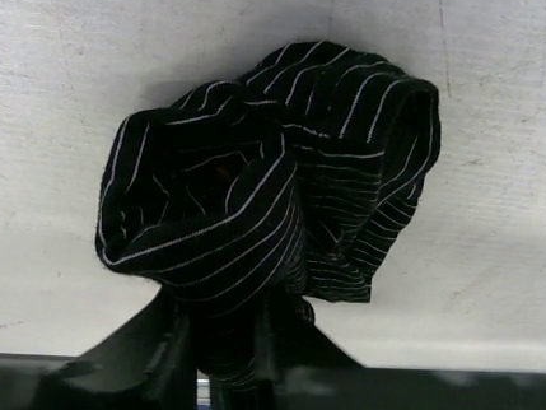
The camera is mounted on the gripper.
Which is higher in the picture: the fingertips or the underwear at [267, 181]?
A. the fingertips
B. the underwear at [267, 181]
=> B.
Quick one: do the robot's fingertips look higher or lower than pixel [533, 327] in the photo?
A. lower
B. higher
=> B.
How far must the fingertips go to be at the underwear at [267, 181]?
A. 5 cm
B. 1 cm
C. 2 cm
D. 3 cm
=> A.
